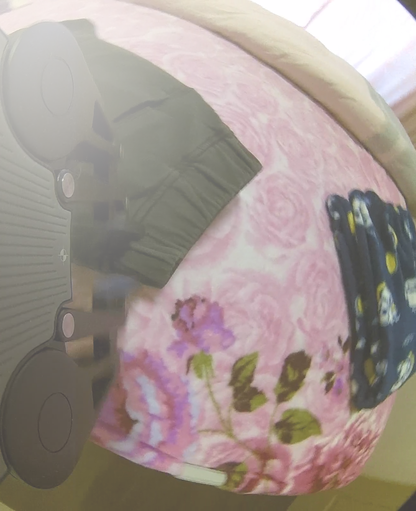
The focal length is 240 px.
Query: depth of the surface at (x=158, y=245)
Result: 15.4 centimeters
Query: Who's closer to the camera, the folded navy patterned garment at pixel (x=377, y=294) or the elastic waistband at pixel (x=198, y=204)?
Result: The elastic waistband
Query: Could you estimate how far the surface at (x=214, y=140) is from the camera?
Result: 17.9 centimeters
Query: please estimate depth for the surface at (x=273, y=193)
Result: 28.2 centimeters
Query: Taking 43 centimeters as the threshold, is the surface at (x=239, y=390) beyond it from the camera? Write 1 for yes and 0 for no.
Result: 0
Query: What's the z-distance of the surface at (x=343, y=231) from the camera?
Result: 28.9 centimeters
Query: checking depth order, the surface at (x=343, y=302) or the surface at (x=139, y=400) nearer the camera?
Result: The surface at (x=139, y=400)
